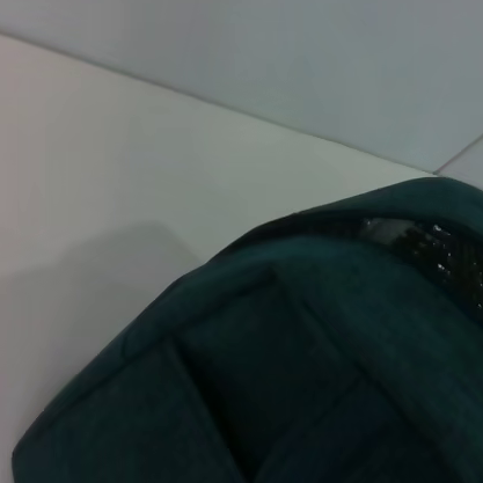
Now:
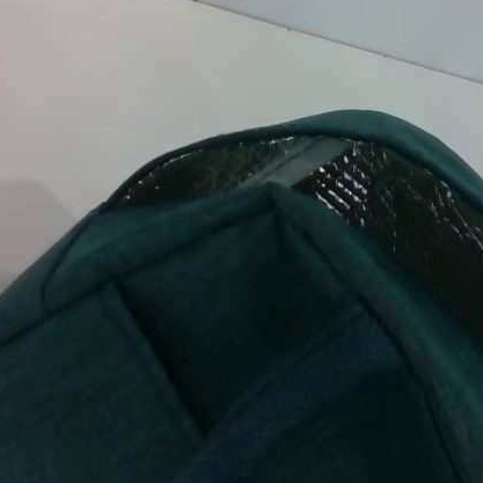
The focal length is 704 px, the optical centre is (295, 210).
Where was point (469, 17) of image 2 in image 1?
out of view
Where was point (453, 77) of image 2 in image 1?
out of view
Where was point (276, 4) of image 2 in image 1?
out of view
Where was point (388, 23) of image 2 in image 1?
out of view
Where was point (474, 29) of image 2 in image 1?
out of view
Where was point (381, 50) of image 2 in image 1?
out of view
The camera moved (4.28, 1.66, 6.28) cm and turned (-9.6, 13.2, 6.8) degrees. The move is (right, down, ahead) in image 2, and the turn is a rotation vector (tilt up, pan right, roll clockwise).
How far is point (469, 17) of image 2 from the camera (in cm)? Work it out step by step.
Same point in image 1: out of view, so can't triangulate
Depth by eye ≈ 64.3 cm
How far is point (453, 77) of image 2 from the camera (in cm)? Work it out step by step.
Same point in image 1: out of view, so can't triangulate
Depth by eye ≈ 75.1 cm
